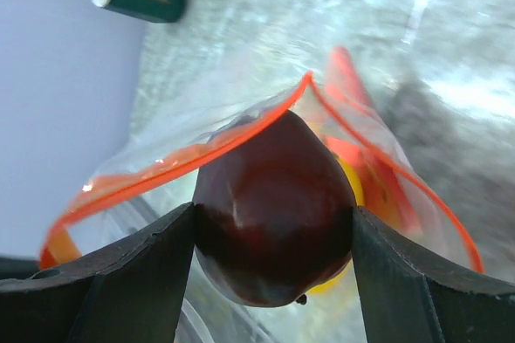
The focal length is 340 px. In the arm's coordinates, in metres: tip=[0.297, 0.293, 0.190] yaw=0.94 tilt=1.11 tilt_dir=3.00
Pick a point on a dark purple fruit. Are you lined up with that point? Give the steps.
Dark purple fruit: at (273, 209)
Going straight down, the gripper lands at: (272, 213)
Error right in the image ≈ 0.014 m
Error up in the image ≈ 0.004 m
Image right, in the arm's axes = (cos(yaw), sin(yaw)) = (cos(0.94), sin(0.94)) = (0.590, 0.808)
Image up, in the arm's axes = (-sin(yaw), cos(yaw)) = (-0.808, 0.590)
Move = error right * image right + error up * image up = 0.014 * (0.590, 0.808) + 0.004 * (-0.808, 0.590) = (0.005, 0.014) m
New position = tip + move = (0.297, 0.293) + (0.005, 0.014) = (0.302, 0.307) m
Length of the move = sqrt(0.005^2 + 0.014^2) = 0.015 m
Lined up (within 0.02 m)? 0.015 < 0.02, so yes
